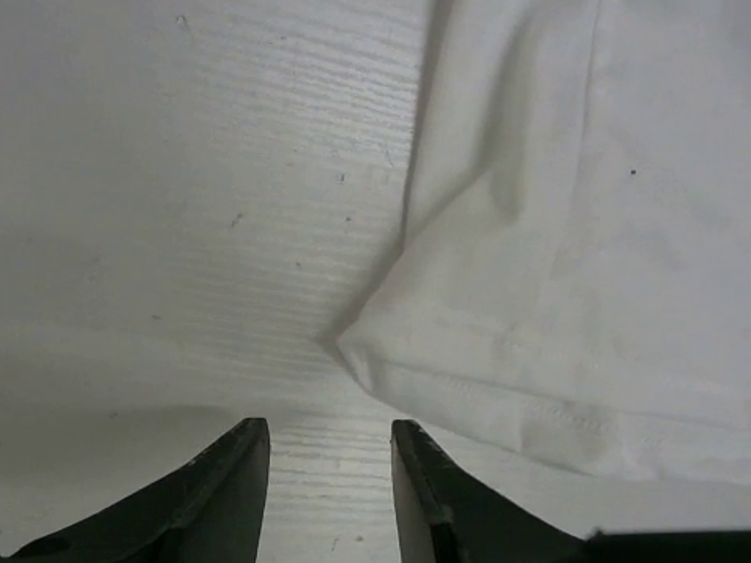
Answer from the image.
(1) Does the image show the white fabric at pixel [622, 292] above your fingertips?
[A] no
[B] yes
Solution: [B]
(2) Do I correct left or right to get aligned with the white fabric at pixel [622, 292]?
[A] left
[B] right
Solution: [B]
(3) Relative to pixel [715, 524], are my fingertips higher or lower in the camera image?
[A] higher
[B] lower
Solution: [A]
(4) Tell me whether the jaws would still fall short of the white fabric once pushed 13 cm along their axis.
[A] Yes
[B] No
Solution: [B]
